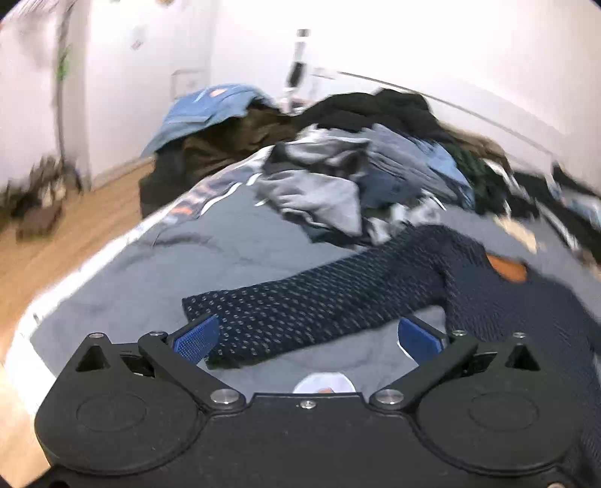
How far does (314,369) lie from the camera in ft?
0.986

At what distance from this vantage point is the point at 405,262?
45.3cm

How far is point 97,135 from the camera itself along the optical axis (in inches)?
46.87

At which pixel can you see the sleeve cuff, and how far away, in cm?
(225, 323), 31.7 cm

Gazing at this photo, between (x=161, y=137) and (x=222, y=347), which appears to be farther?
(x=161, y=137)

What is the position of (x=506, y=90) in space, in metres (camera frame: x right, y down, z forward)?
(1.267, -1.009, 1.246)

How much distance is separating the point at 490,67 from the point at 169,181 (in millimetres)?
1902

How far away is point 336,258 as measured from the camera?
0.471 metres

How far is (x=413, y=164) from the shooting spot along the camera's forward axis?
0.784 metres

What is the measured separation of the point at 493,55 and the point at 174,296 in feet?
6.679

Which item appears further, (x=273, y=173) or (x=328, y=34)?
(x=328, y=34)

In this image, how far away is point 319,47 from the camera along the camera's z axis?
60.59 inches

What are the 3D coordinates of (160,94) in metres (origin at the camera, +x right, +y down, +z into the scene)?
(-1.013, -1.052, 1.524)

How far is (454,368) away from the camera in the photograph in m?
0.070

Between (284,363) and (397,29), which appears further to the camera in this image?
(397,29)

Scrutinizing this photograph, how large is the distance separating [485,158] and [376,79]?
0.827 m

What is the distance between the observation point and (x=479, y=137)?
4.126 feet

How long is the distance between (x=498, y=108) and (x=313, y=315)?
5.966ft
